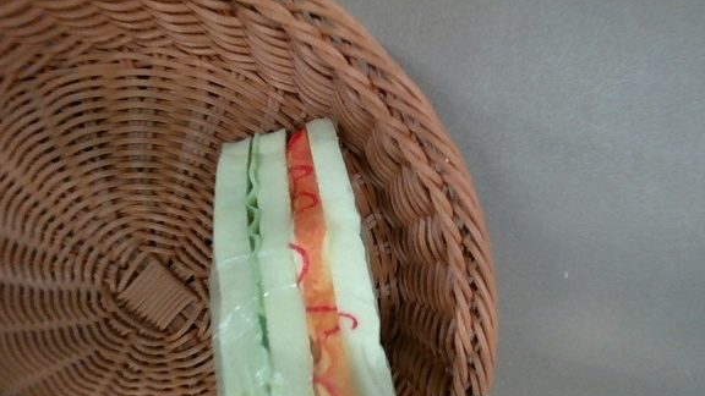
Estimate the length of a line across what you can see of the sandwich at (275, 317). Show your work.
Physical span ~ 5.0 cm
Edges: (212, 321), (378, 311)
Span in the image = sqrt((378 - 212)**2 + (321 - 311)**2) = 166 px
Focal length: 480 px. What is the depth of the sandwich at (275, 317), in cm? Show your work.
Depth = focal length * physical span / span in the image = 480 * 5.0 / 166 = 14.5 cm
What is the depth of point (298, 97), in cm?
19.2
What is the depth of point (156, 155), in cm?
20.4
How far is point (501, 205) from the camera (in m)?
0.220
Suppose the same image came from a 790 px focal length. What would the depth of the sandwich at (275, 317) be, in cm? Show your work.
Depth = focal length * physical span / span in the image = 790 * 5.0 / 166 = 23.8 cm
